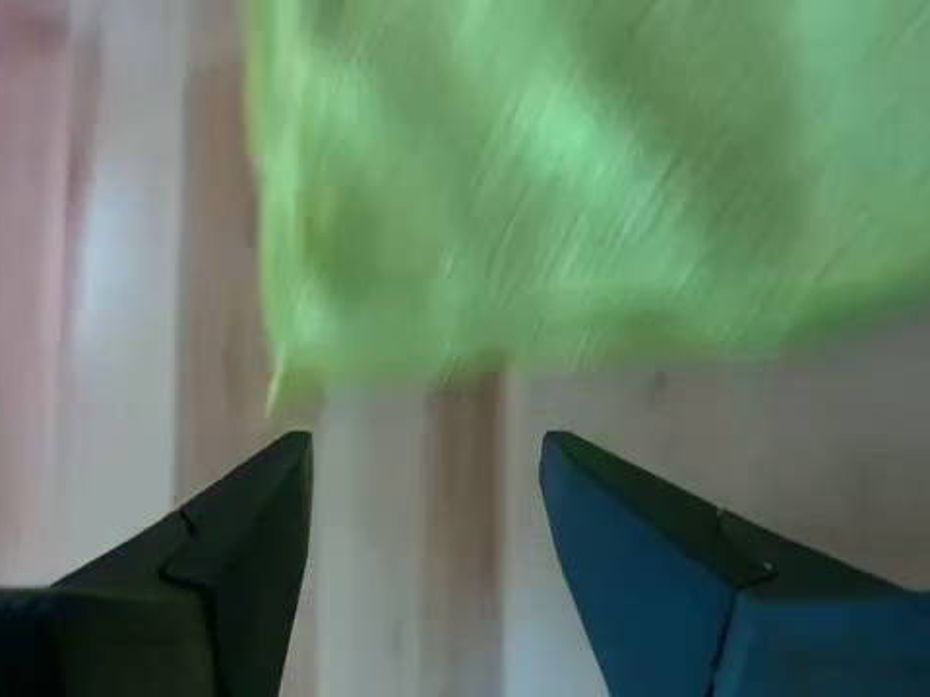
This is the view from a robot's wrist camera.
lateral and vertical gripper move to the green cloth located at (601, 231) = Right: 0.034 m, then up: 0.035 m
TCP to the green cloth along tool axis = 0.031 m
